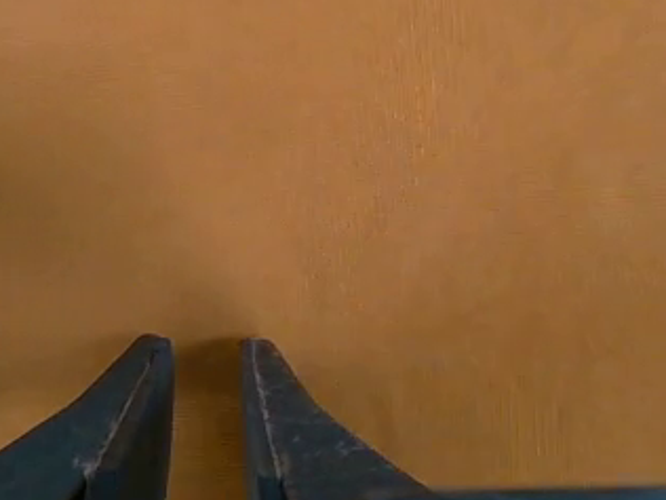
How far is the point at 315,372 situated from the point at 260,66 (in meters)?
0.056

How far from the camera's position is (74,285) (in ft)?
0.465

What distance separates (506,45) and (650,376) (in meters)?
0.070

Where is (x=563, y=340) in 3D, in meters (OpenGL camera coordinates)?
(0.044, -0.017, -0.163)

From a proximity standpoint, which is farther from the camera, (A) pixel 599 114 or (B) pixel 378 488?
(A) pixel 599 114

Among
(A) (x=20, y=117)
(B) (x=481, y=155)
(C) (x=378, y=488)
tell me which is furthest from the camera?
(B) (x=481, y=155)

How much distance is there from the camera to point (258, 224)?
147mm

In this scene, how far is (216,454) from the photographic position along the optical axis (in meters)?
0.145

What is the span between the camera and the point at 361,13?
0.149 m

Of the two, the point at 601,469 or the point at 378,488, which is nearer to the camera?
the point at 378,488

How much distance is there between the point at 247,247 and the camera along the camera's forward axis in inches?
5.79

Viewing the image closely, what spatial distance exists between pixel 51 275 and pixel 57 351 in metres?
0.014

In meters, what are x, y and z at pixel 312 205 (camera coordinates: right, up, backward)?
(-0.004, 0.008, -0.148)

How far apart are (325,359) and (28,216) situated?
0.194 feet

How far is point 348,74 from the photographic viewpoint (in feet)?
0.489

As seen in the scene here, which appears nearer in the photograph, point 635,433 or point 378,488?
point 378,488

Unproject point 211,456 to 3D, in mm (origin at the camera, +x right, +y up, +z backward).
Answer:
(-22, -37, -145)

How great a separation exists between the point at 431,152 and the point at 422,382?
0.140ft

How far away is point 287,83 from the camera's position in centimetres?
14.7

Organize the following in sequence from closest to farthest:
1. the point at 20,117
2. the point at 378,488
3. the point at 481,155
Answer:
the point at 378,488 < the point at 20,117 < the point at 481,155

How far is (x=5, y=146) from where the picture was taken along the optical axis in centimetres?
13.6

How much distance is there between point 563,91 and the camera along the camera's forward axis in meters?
0.160

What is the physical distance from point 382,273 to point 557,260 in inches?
1.34
